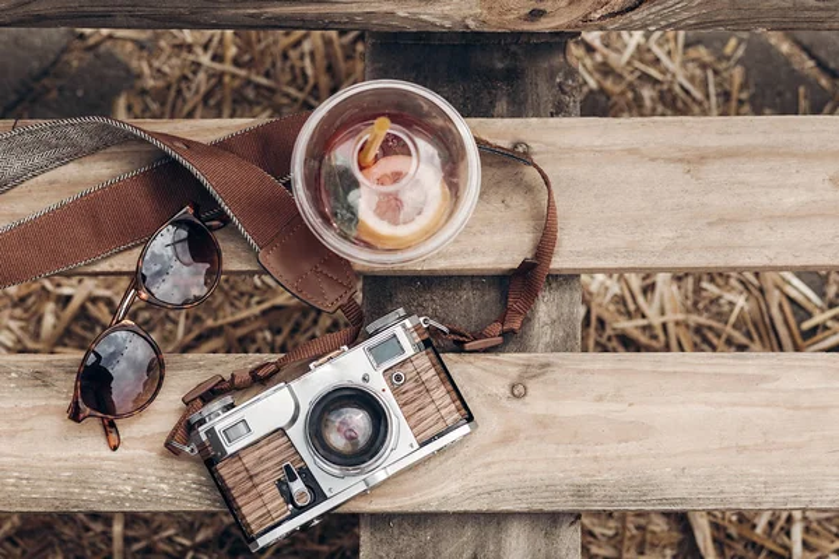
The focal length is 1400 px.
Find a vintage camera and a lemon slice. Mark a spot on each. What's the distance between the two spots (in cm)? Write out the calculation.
Vintage camera: at (332, 429), depth ≈ 75.6 cm
Lemon slice: at (400, 204), depth ≈ 73.0 cm
Offset in the image plane ≈ 12.6 cm
Depth offset = 75.6 - 73.0 = 2.6 cm
Distance = √(offset in the image plane² + depth offset²) = √(12.6² + 2.6²) = 12.9 cm
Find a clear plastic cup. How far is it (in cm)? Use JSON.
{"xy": [393, 176], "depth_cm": 73.4}
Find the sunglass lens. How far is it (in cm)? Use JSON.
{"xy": [181, 263], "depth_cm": 79.1}
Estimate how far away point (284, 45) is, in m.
1.003
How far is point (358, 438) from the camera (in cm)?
75.5
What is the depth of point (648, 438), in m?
0.770
